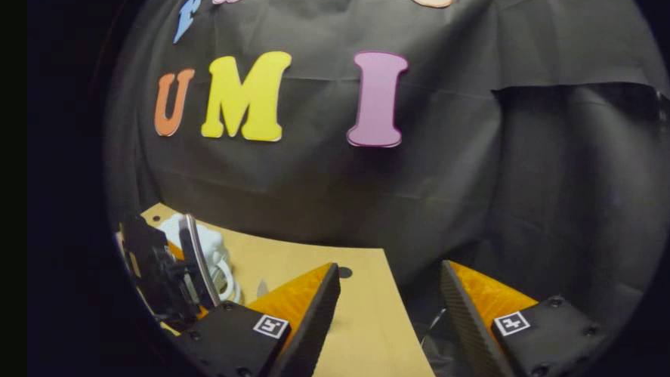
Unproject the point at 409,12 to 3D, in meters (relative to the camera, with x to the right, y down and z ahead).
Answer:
(0.226, -0.707, 0.642)

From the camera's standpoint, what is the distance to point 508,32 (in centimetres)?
60.8

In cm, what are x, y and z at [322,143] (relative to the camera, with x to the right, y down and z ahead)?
(-4.0, -16.2, 77.4)

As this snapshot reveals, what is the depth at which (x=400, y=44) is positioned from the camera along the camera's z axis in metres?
0.671

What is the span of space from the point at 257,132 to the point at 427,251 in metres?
0.775

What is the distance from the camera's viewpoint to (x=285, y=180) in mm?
819

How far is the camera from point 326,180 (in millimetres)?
810

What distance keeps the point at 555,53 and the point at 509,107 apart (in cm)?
31.5

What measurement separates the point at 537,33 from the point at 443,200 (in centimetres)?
80.2

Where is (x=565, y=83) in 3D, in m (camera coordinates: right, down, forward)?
(0.660, -0.357, 0.430)

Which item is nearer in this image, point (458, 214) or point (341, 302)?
point (341, 302)

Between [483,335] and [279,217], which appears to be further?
[279,217]

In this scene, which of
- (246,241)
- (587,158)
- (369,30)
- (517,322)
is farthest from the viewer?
(246,241)

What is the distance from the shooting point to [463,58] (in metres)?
0.696

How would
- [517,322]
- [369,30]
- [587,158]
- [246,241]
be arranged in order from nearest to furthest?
[517,322], [587,158], [369,30], [246,241]

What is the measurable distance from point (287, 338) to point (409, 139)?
2.547 ft

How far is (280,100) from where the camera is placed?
29.98 inches

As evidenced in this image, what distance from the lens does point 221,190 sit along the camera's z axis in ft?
2.799

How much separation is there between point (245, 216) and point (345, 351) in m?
0.633

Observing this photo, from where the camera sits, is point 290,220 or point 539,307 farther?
point 290,220

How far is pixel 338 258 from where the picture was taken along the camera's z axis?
0.801 m

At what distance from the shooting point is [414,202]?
2.679 feet

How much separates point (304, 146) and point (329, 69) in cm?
29.4
